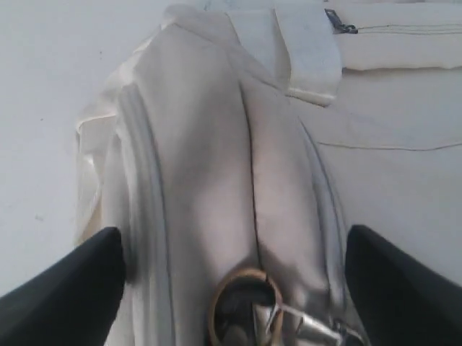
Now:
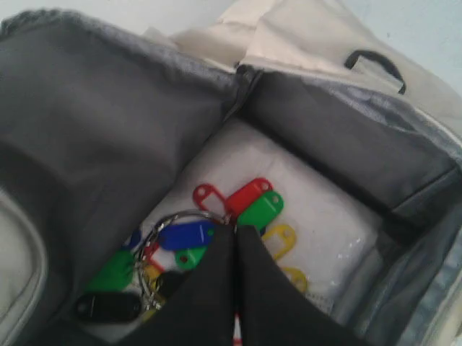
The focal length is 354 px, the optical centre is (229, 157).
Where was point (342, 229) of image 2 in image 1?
out of view
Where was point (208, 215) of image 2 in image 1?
out of view
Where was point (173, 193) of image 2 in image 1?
out of view
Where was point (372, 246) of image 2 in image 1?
out of view
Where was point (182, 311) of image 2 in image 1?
on the gripper
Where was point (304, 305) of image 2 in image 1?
on the gripper
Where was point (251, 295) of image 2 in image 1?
on the gripper
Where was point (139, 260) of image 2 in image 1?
out of view
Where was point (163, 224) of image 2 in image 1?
out of view
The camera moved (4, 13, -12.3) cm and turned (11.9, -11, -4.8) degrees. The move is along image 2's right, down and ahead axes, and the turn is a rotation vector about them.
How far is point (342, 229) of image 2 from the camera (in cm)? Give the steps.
Same point in image 1: out of view, so can't triangulate
Depth by eye ≈ 30.3 cm
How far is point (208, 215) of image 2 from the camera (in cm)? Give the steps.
Same point in image 1: out of view, so can't triangulate
Depth by eye ≈ 29.6 cm
